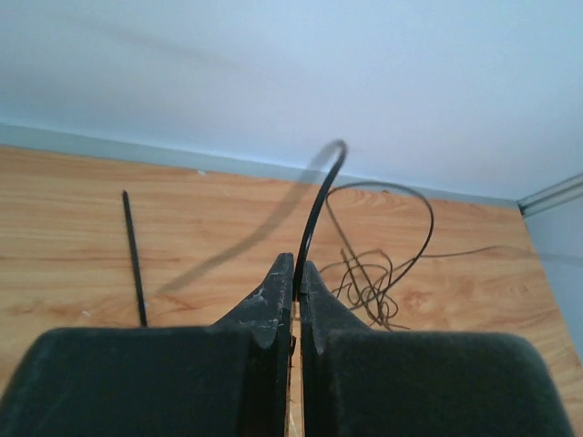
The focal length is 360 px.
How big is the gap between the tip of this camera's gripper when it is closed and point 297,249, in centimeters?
23.9

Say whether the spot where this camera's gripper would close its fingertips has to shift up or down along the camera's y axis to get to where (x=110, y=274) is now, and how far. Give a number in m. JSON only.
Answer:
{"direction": "down", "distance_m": 0.024}

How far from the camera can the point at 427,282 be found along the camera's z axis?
1.557 feet

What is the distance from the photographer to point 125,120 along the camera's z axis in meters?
0.323

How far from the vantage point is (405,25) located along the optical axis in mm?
272

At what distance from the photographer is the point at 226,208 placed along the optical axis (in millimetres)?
364

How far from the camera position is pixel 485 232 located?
1.957ft

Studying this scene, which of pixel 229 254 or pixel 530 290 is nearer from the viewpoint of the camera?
pixel 229 254

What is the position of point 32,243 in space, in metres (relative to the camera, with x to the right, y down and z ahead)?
(-0.201, 0.017, 0.267)

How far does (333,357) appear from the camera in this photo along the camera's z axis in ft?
0.109

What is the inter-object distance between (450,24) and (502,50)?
7.3 cm

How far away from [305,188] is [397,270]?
158mm

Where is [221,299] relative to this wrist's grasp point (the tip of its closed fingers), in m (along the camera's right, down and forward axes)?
(-0.068, 0.052, 0.176)

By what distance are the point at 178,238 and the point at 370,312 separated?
0.744 ft

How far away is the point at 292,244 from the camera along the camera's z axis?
389 mm

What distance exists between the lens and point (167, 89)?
0.972ft

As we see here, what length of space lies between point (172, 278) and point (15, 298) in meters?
0.109

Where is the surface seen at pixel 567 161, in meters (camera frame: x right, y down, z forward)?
(0.448, -0.100, 0.583)

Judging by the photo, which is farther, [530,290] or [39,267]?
[530,290]

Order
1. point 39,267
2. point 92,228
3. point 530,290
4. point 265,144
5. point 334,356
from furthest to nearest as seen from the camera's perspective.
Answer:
1. point 530,290
2. point 265,144
3. point 92,228
4. point 39,267
5. point 334,356

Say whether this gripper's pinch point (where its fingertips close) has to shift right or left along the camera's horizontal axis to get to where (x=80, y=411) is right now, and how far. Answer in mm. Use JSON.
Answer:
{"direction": "left", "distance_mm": 17}

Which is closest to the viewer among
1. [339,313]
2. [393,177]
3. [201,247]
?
[339,313]

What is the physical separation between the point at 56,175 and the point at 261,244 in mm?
192

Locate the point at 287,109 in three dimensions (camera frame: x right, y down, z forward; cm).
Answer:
(-0.9, -10.9, 34.5)

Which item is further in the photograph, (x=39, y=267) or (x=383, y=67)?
(x=383, y=67)

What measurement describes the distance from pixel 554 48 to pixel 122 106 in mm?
392

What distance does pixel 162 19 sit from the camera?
23.7cm
